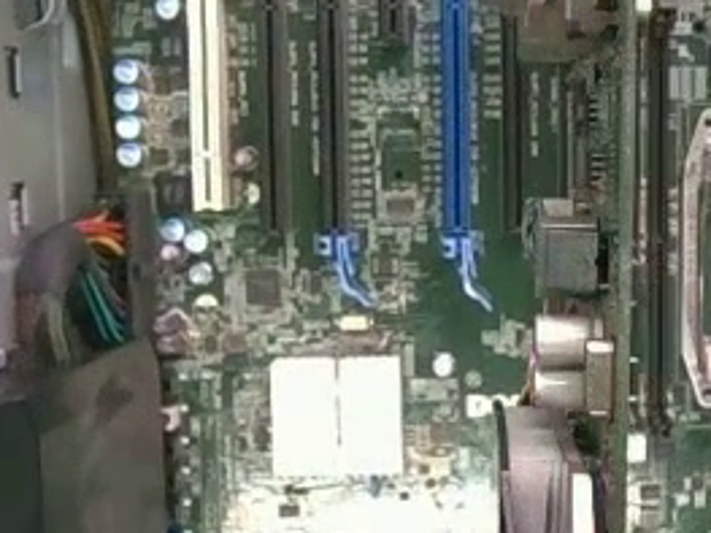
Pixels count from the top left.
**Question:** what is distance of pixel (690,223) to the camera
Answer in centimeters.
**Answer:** roughly 35.5 cm

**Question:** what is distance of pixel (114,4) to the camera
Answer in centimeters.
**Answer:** roughly 36.9 cm

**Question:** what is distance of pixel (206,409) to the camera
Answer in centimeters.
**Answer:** roughly 37.9 cm

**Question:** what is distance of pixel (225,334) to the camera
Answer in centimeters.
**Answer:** roughly 37.5 cm

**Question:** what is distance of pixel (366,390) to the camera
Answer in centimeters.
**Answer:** roughly 36.6 cm

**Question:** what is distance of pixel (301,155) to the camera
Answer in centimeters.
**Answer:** roughly 36.7 cm

